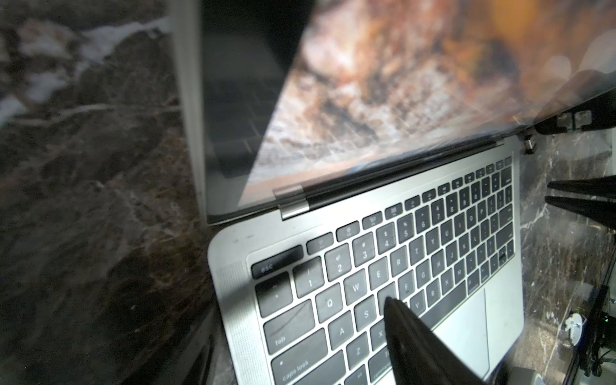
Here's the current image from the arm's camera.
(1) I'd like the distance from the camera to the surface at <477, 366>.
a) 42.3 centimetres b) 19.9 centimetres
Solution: b) 19.9 centimetres
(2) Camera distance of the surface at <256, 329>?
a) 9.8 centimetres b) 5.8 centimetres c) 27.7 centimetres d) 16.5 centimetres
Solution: a) 9.8 centimetres
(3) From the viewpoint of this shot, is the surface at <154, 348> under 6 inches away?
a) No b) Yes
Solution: b) Yes
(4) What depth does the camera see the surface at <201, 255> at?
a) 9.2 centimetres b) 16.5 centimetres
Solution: a) 9.2 centimetres
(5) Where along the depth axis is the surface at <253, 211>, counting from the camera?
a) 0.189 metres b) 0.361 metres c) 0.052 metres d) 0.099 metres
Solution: d) 0.099 metres
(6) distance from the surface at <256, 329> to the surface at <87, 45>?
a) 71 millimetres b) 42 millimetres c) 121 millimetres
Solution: c) 121 millimetres
